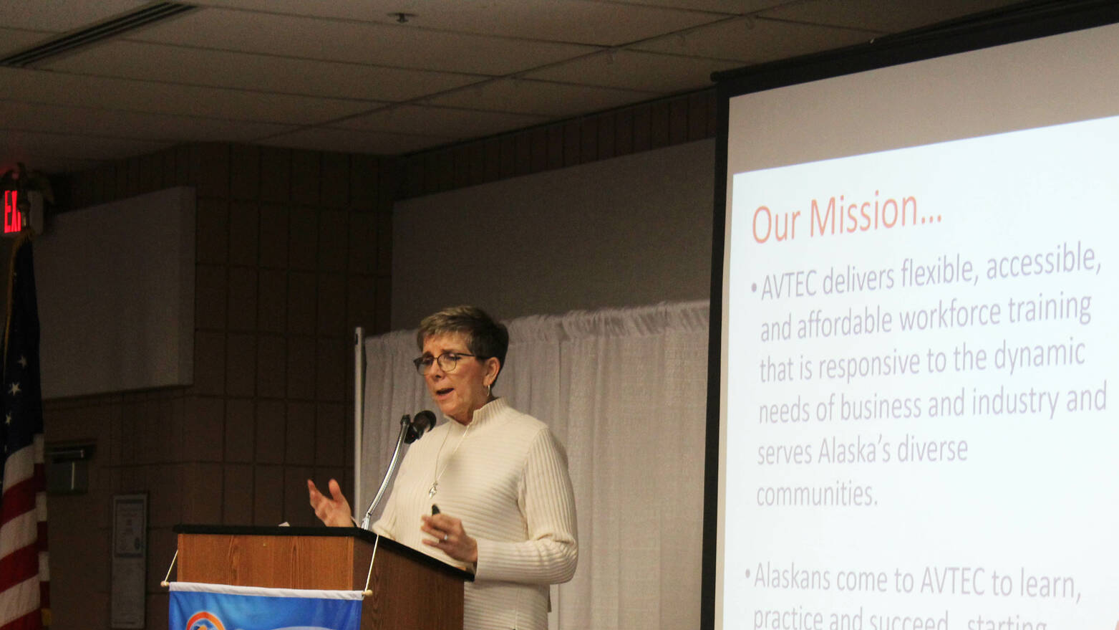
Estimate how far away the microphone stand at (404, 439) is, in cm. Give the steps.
Edges: (432, 411), (360, 527)
True size ≈ 29.7 cm
Size in pixels = √((432 − 360)² + (527 − 411)²) = 137 px
Focal length ≈ 3000 px
Distance = focal length × true size / size in pixels = 3000 × 29.7 / 137 = 650.4 cm
